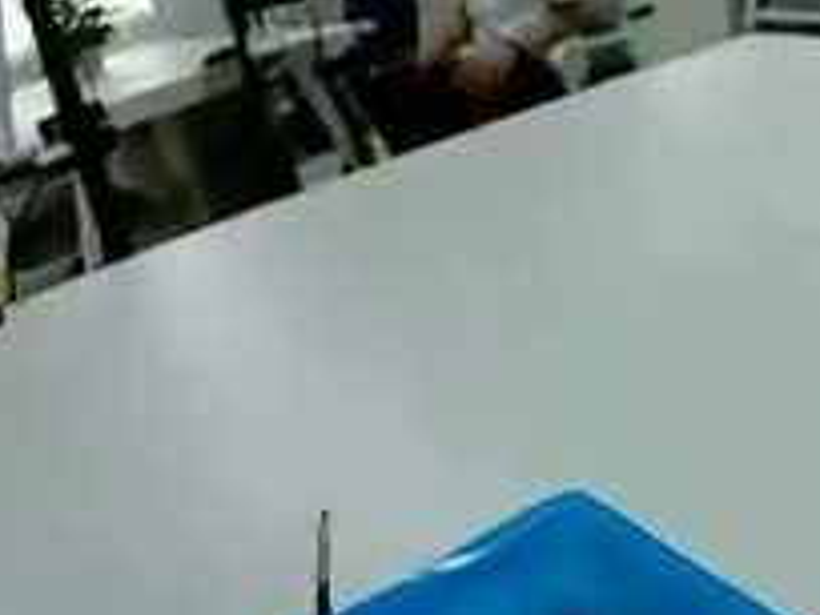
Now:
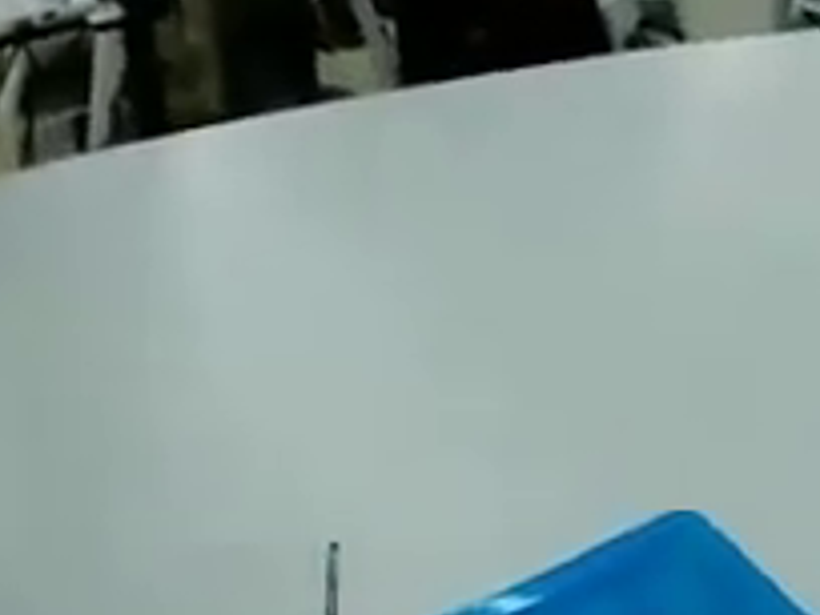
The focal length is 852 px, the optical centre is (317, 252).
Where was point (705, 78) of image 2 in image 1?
[651, 100]
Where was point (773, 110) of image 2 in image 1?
[714, 116]
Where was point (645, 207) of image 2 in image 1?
[589, 232]
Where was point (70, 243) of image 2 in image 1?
[48, 366]
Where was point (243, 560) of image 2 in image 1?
out of view
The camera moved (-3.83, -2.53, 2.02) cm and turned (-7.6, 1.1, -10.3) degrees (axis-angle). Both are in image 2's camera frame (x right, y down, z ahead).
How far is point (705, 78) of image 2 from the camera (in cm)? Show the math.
Same point in image 1: (651, 100)
Lens distortion: too large to triangulate
Depth by eye ≈ 81.0 cm
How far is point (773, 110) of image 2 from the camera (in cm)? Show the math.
Same point in image 1: (714, 116)
Lens distortion: too large to triangulate
Depth by eye ≈ 72.2 cm
